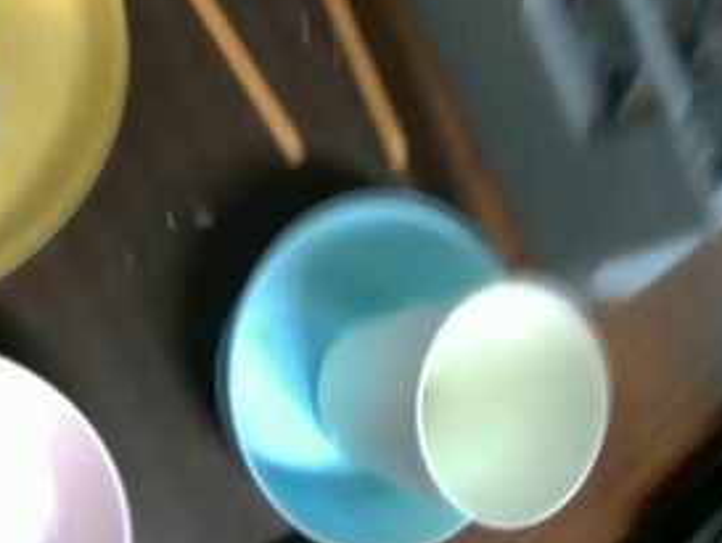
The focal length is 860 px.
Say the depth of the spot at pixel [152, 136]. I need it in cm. About 30.4 cm
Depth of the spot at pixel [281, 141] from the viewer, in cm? About 32.7 cm
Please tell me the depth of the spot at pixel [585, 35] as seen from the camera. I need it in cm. About 31.4 cm
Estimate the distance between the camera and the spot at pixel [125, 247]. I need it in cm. About 29.6 cm
